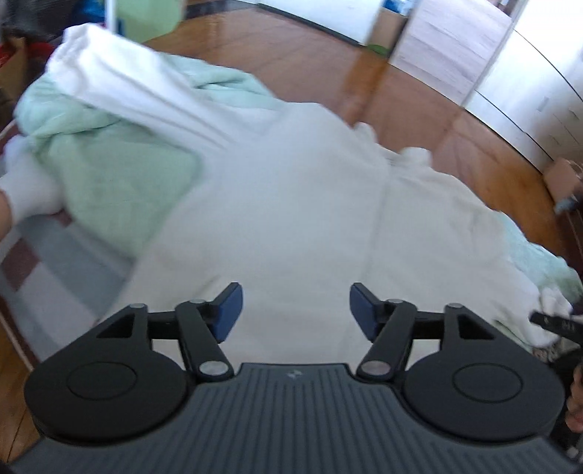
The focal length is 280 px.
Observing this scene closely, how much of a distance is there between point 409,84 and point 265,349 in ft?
3.81

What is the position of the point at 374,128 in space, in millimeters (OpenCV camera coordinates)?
(203, -264, 612)

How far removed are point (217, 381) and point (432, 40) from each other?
57.04 inches

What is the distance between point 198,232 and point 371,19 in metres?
1.36

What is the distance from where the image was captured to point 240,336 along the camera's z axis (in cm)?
27.1

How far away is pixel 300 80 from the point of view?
2.129 ft

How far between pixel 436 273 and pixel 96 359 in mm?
412

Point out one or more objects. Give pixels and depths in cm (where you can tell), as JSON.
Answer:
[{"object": "white garment", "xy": [290, 202], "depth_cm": 35.3}, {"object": "cardboard box", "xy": [563, 180]}, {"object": "striped rug", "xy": [38, 262]}, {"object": "pale green cloth", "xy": [116, 173]}]

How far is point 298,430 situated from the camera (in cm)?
4.6

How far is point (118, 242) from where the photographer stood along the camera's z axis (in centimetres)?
28.6

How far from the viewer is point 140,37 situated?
61.7 cm

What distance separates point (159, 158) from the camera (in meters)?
0.31

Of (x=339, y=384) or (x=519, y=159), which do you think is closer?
(x=339, y=384)

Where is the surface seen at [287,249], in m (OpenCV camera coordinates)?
(-0.005, 0.015, 0.329)

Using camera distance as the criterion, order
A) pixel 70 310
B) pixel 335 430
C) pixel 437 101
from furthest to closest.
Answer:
pixel 437 101 → pixel 70 310 → pixel 335 430

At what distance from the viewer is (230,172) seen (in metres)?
0.34

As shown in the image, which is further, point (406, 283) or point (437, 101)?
point (437, 101)

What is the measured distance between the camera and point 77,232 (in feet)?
0.95
